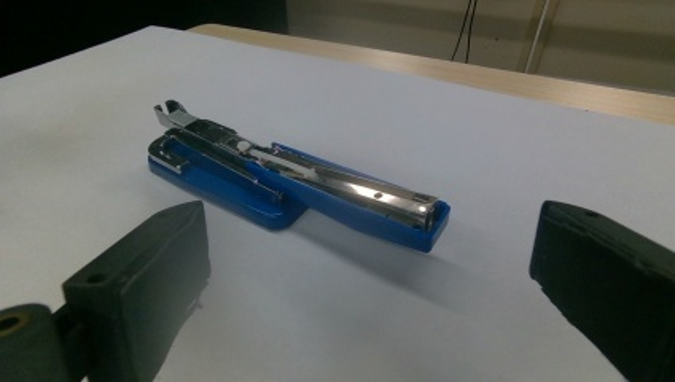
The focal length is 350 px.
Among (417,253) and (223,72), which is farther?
(223,72)

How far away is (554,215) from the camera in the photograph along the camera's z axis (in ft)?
0.25

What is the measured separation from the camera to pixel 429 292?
165 mm

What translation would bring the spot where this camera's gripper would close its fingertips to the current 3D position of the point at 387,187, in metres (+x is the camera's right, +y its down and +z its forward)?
(0.015, -0.008, 0.053)

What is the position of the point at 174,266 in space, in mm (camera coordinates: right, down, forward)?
(-35, 16, 74)

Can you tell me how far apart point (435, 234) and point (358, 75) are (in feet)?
0.79

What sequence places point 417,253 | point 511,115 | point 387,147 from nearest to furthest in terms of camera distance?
point 417,253, point 387,147, point 511,115

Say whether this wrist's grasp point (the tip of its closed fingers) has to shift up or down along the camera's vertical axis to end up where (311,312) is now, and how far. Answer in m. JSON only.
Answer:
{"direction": "down", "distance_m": 0.051}

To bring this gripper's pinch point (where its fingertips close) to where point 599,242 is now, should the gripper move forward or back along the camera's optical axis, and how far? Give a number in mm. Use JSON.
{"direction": "back", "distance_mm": 46}

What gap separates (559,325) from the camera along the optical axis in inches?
5.84

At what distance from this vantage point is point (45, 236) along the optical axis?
0.21m

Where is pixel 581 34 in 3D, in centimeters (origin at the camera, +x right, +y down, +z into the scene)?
(80.7, -51.5, 113.0)

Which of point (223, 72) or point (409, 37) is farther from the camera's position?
point (409, 37)

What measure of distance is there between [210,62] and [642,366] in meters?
0.44

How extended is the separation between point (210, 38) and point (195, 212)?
0.46m

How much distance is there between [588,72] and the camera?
3.878 feet

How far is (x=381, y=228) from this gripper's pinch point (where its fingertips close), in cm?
5.1

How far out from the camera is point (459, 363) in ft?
0.46

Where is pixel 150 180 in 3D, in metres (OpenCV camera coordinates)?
(-0.133, -0.007, 0.245)

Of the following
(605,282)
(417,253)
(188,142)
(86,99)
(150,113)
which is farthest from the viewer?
(86,99)

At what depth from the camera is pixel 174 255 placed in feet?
0.24

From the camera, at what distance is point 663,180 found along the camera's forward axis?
20.9cm

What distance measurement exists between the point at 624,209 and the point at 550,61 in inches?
50.36

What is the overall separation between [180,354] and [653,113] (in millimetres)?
401

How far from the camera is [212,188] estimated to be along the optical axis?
218 millimetres

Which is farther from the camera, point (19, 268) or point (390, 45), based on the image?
point (390, 45)

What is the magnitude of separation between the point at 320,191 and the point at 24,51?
808 millimetres
